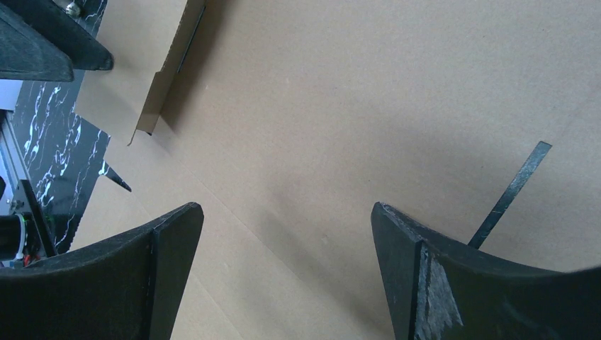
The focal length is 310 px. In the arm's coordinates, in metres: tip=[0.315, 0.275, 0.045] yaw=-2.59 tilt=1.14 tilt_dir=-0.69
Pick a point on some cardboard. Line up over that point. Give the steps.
Cardboard: pixel (147, 31)
Going straight down, the gripper lands at: (318, 211)
Gap right in the image ~ -0.102 m
Gap up in the image ~ 0.124 m
Image right, in the arm's axes = (cos(yaw), sin(yaw)) = (cos(-2.59), sin(-2.59)) = (-0.852, -0.524)
Image up, in the arm's axes = (-sin(yaw), cos(yaw)) = (0.524, -0.852)
Move = gap right * image right + gap up * image up = -0.102 * (-0.852, -0.524) + 0.124 * (0.524, -0.852) = (0.152, -0.052) m
Goal = tip + move = (0.315, 0.275) + (0.152, -0.052) = (0.467, 0.223) m
Length of the move = sqrt(0.152**2 + (-0.052)**2) = 0.161 m
Already lined up (within 0.02 m)? 0.161 >= 0.02, so no
